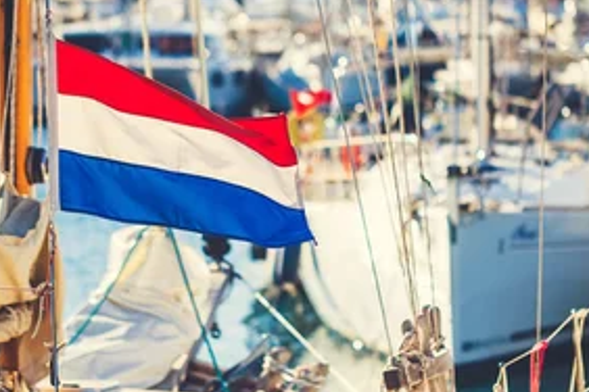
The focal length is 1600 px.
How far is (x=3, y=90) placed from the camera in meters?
9.90

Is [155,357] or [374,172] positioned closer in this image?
[155,357]

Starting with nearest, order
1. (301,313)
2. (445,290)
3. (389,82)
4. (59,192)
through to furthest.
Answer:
(59,192) → (445,290) → (301,313) → (389,82)

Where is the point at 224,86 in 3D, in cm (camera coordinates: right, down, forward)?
(-255, -400, 5926)

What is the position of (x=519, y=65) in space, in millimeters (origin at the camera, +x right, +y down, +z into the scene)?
(5501, -3202, 39278)

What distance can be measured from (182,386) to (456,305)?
8245 mm

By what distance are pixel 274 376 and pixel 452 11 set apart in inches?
2076

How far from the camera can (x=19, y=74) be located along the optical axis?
9853mm

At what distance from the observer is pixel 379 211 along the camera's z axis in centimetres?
2394

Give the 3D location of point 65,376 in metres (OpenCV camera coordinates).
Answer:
(-1.83, 1.45, 12.92)

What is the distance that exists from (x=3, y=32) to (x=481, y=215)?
39.6ft

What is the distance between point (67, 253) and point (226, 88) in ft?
86.5

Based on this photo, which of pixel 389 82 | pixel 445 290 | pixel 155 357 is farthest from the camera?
pixel 389 82

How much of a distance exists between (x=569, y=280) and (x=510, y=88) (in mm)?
18906

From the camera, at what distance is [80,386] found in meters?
10.3

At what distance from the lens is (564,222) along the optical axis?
21894mm

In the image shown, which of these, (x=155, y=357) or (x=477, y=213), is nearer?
(x=155, y=357)

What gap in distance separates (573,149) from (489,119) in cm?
236

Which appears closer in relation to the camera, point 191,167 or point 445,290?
point 191,167

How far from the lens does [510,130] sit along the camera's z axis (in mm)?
30668

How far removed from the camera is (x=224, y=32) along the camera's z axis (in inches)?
2552

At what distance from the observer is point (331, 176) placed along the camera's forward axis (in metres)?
27.5

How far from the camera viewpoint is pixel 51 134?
7.35 metres
